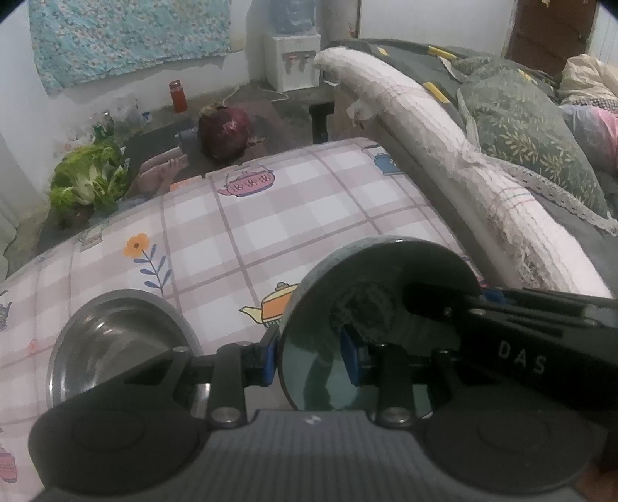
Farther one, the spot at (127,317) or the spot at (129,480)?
The spot at (127,317).

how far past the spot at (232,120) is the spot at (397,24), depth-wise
Approx. 0.954 metres.

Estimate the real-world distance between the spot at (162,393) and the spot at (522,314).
Approx. 0.126 metres.

